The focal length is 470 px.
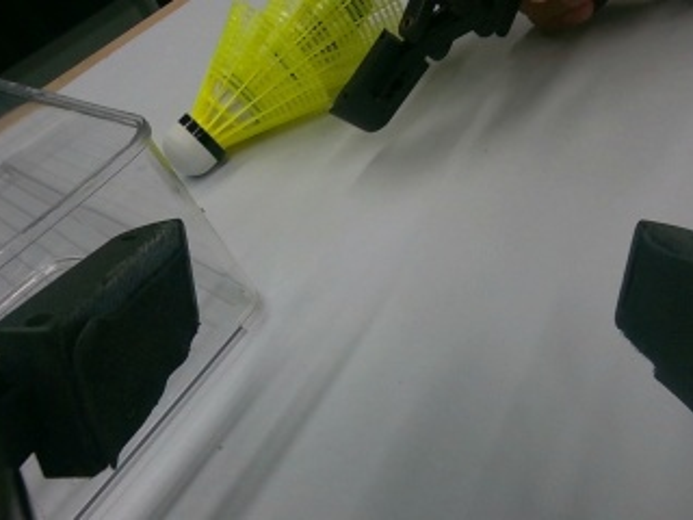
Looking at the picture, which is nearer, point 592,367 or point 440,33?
point 592,367

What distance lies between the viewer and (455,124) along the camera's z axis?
21.8 centimetres

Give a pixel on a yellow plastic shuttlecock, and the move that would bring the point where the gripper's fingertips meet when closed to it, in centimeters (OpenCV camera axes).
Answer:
[273, 66], offset (-5.3, -10.0, 12.8)

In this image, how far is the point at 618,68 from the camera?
213 mm

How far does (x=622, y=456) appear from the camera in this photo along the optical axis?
0.112m

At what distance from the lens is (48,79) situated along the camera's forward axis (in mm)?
1528

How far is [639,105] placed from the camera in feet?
0.630

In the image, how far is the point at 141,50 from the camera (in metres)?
0.396

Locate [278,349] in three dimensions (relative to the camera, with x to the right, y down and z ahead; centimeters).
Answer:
(-2.3, 3.1, 16.4)

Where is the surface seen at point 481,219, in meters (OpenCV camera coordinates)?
(0.052, -0.015, 0.176)

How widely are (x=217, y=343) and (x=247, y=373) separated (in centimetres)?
1.5

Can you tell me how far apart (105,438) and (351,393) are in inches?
3.41

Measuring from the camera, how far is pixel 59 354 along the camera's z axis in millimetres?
62

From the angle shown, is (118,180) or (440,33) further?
(440,33)

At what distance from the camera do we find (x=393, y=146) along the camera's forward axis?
0.725 feet

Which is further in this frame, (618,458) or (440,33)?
(440,33)

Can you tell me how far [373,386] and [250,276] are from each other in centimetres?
7.4

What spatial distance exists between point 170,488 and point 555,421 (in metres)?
0.113
